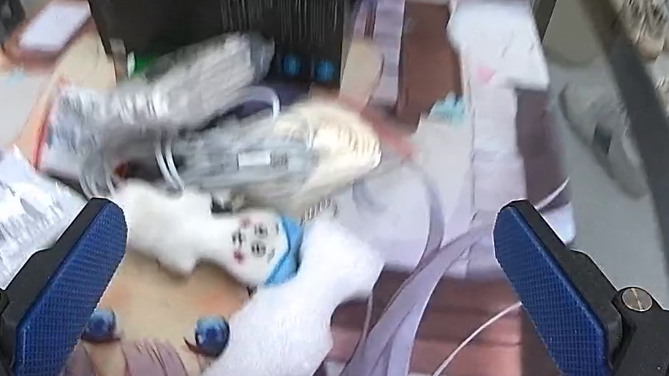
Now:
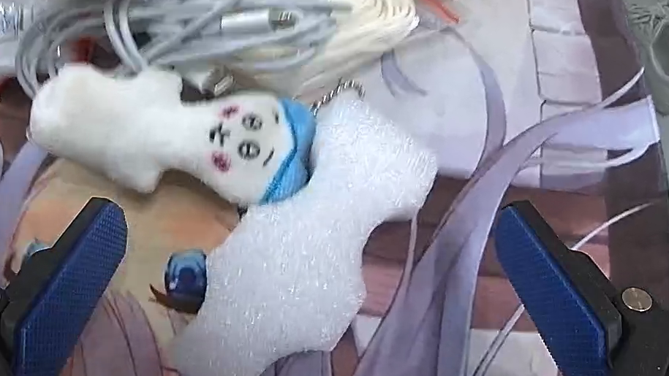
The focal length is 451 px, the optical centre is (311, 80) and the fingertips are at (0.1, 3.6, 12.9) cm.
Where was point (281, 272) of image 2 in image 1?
[277, 330]
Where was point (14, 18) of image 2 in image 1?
[74, 136]
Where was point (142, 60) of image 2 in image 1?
[181, 183]
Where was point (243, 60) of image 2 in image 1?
[253, 188]
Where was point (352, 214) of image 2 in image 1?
[325, 294]
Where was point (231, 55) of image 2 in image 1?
[244, 184]
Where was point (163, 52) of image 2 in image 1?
[198, 180]
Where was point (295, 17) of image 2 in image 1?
[288, 157]
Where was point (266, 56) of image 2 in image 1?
[268, 186]
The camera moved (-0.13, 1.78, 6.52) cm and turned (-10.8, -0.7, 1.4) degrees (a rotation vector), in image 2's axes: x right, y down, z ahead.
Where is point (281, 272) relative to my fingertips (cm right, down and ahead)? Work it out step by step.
In image 1: (277, 330)
Lens distortion: too large to triangulate
Depth ≈ 10.3 cm
Right of the camera ≈ -0.7 cm
Down from the camera ≈ 4.7 cm
Offset = (right, down, depth) − fingertips = (-0.7, 4.7, 10.3) − (0.1, 3.6, 12.9) = (-0.8, 1.1, -2.6) cm
Between the fingers? maybe
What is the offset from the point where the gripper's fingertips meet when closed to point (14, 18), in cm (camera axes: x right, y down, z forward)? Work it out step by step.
In image 1: (74, 136)
Lens distortion: too large to triangulate
Depth ≈ 15.3 cm
Right of the camera ≈ -12.1 cm
Down from the camera ≈ -2.5 cm
Offset = (right, down, depth) − fingertips = (-12.1, -2.5, 15.3) − (0.1, 3.6, 12.9) = (-12.2, -6.1, 2.4) cm
Between the fingers? no
